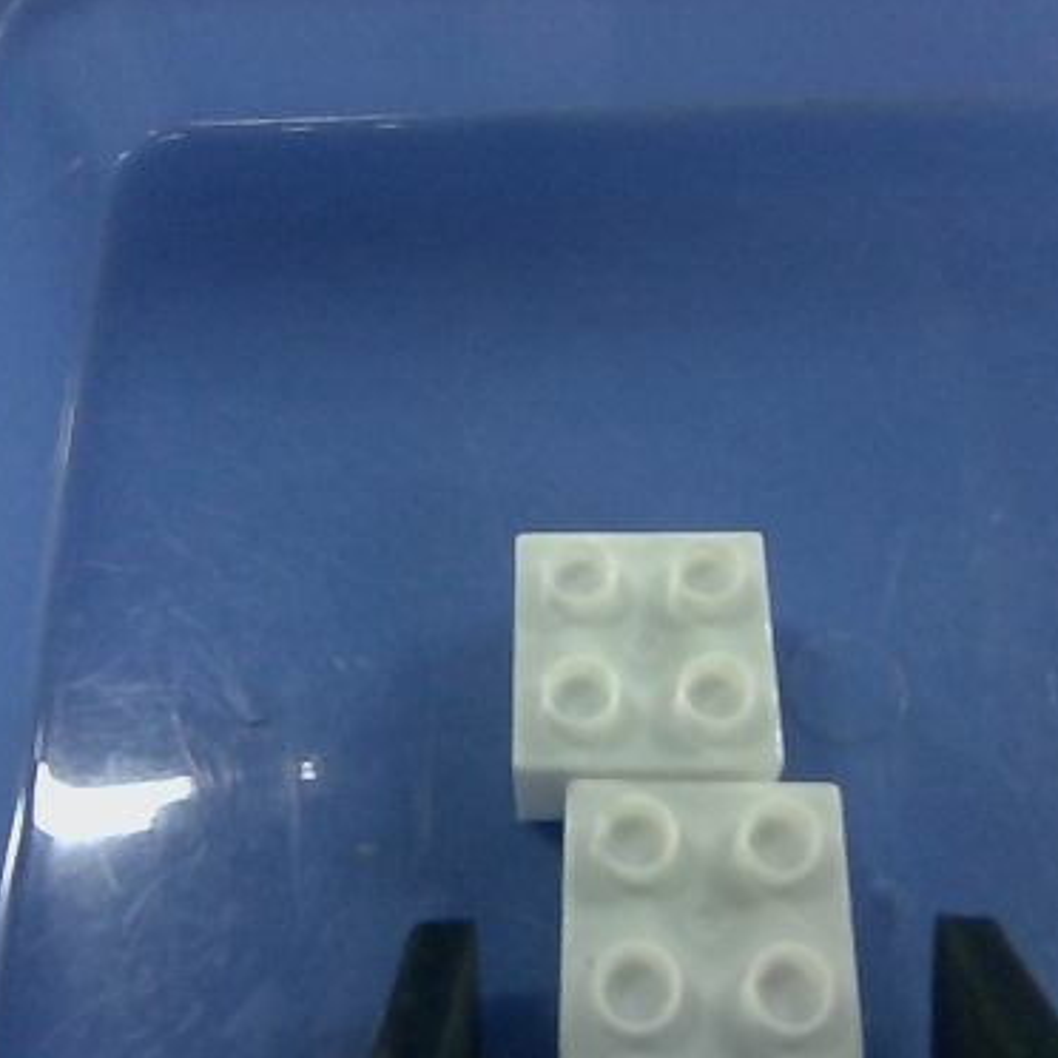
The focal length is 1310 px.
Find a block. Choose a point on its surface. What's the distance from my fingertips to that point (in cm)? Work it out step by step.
Where the fingertips would meet: at (706, 999), depth ≈ 16.0 cm
Block: at (709, 971), depth ≈ 13.9 cm
Ahead = object depth - fingertip depth = 13.9 - 16.0 = -2.1 cm
Right of the fingertips ≈ -0.1 cm
Down from the fingertips ≈ -1.1 cm
Distance = √(ahead² + right² + down²) = √((-2.1)² + (-0.1)² + (-1.1)²) = 2.4 cm
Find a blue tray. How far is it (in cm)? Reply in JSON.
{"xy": [1013, 246], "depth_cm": 22.4}
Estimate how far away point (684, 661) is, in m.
0.159
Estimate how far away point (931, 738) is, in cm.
17.6
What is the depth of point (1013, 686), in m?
0.180
